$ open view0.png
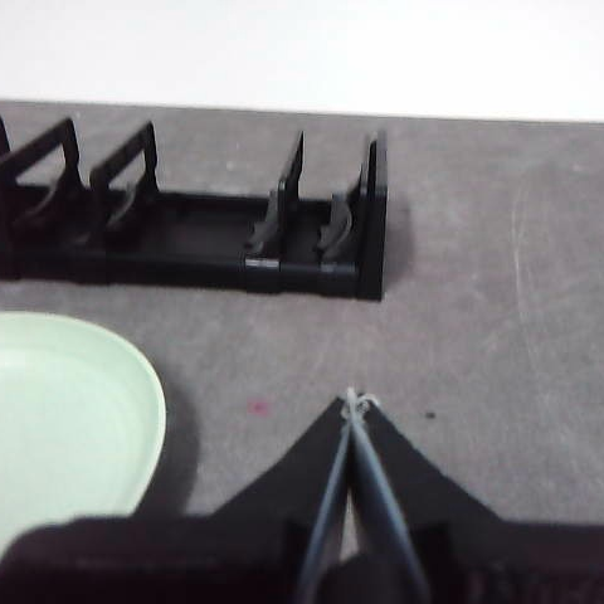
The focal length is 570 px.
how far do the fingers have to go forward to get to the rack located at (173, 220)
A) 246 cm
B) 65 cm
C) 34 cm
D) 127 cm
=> C)
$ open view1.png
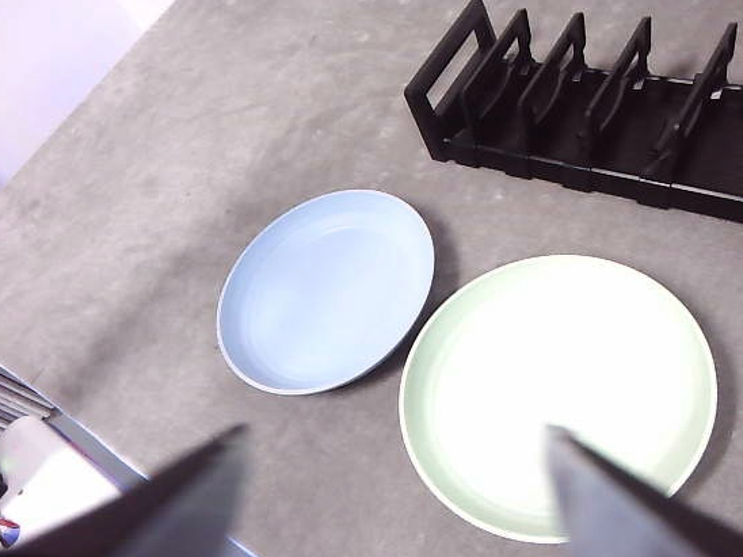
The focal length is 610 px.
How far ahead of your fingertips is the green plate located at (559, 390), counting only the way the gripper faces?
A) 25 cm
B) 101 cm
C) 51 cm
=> A)
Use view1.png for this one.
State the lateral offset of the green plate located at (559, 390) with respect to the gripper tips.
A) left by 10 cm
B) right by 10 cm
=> B)
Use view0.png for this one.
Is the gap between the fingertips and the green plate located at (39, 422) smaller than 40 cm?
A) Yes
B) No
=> A)
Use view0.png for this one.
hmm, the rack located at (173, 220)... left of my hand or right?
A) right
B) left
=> B)
